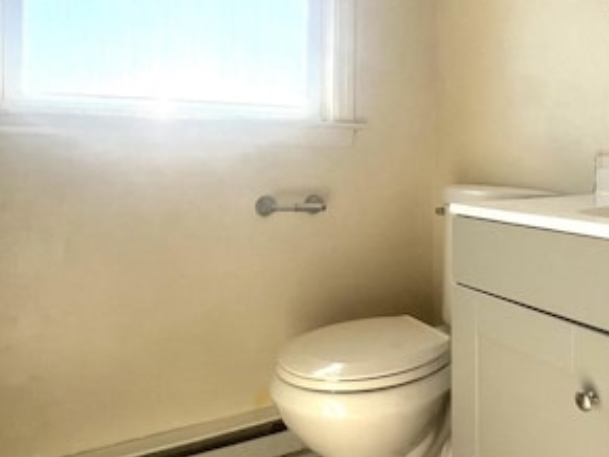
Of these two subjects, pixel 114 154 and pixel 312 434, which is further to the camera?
pixel 114 154

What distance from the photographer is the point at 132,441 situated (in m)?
1.58

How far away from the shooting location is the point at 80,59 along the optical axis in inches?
57.5

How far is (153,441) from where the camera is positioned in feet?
5.16

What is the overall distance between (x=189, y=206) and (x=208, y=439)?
643 millimetres

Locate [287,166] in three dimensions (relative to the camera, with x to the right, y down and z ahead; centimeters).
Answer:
(-3, -20, 162)

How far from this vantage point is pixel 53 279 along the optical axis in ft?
4.81

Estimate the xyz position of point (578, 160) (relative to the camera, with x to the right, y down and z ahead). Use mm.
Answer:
(727, -177, 1233)

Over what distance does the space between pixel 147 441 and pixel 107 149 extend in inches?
30.7

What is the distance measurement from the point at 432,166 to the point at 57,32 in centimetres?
120

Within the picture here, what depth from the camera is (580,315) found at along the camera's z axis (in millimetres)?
769

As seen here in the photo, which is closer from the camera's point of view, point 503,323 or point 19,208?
point 503,323

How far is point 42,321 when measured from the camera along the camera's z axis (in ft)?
4.84

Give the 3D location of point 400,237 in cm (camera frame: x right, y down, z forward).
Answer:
(35, 2, 180)

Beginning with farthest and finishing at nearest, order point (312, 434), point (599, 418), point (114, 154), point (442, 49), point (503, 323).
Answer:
point (442, 49) > point (114, 154) > point (312, 434) > point (503, 323) > point (599, 418)

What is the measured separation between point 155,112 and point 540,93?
1071mm

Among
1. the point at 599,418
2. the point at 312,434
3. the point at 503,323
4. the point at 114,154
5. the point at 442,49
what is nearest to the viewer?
the point at 599,418

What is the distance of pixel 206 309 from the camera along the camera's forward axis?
160cm

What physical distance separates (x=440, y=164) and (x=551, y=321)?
40.9 inches

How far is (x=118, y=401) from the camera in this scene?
61.5 inches

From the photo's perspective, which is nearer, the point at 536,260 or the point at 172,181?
the point at 536,260

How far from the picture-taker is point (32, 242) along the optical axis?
1.44 m

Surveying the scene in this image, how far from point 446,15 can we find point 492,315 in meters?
1.18
